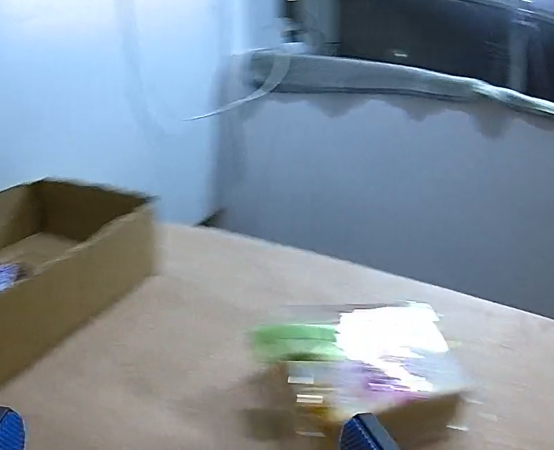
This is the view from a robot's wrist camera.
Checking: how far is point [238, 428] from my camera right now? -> 20.6 cm
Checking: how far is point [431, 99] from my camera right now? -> 69.9 cm
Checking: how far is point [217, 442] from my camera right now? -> 19.5 cm
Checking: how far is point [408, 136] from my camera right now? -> 73.1 cm
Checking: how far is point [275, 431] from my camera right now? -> 20.8 cm
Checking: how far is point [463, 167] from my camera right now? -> 71.0 cm
